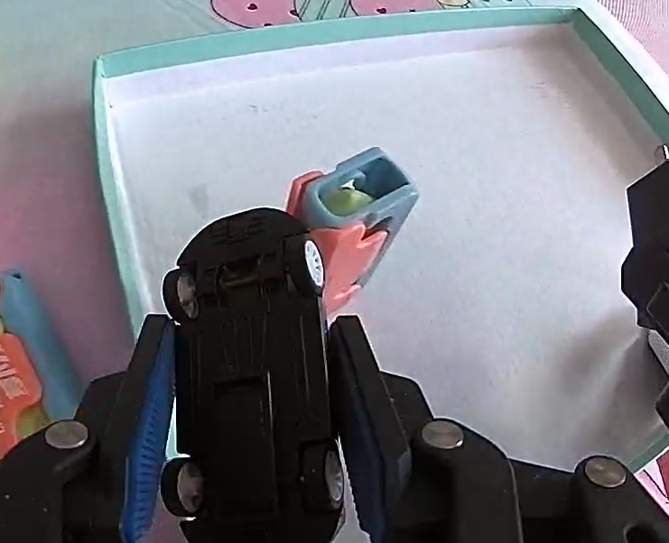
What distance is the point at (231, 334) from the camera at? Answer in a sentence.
Seen from the camera, the point at (231, 334) lies at a depth of 0.111 metres.
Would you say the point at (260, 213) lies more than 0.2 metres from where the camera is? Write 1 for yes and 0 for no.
0
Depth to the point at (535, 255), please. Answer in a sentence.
From the lens, the point at (535, 255) is about 0.239 metres away.
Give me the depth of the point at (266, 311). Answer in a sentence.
The camera is separated from the point at (266, 311) by 0.111 metres.
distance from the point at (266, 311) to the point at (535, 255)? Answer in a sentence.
The distance separating the point at (266, 311) and the point at (535, 255) is roughly 0.166 metres.
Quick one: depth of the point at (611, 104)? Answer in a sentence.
The picture puts the point at (611, 104) at a depth of 0.301 metres.
